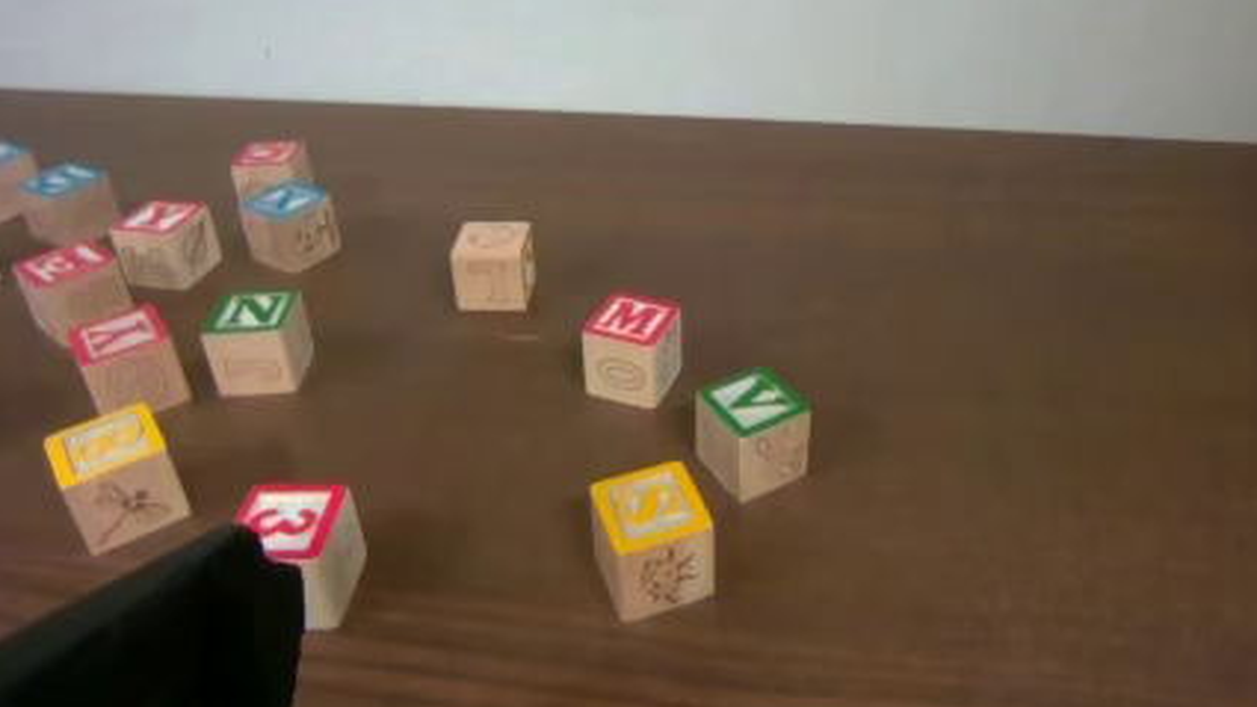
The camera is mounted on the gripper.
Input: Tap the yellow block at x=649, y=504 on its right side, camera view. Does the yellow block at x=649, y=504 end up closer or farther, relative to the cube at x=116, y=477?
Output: closer
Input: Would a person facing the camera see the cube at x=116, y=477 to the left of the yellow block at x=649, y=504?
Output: no
